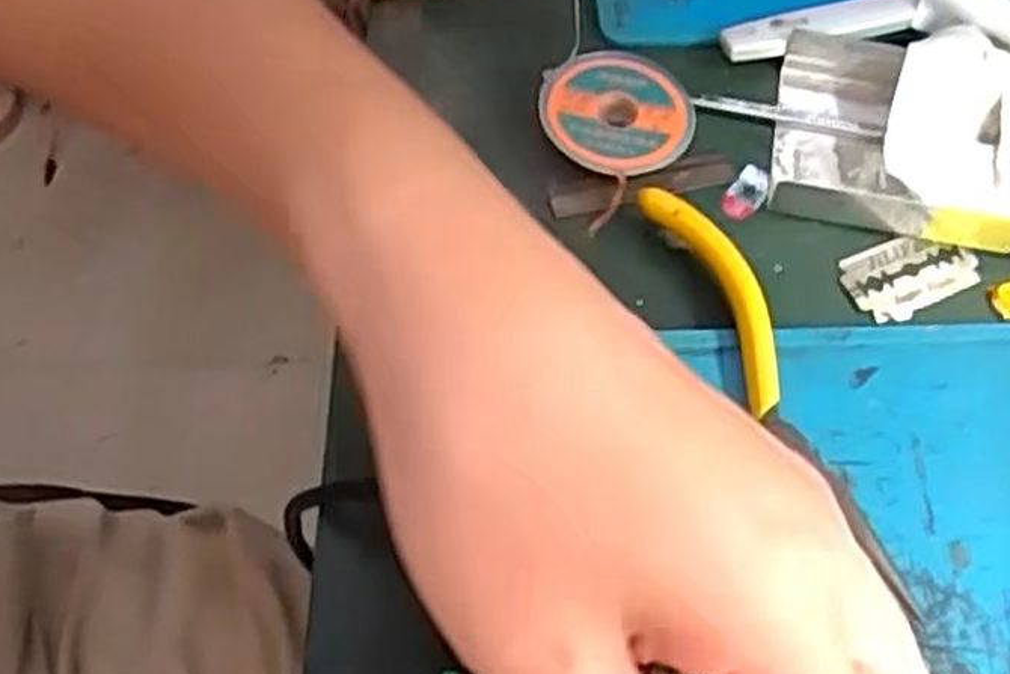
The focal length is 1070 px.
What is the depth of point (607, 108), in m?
0.319
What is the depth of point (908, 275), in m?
0.309
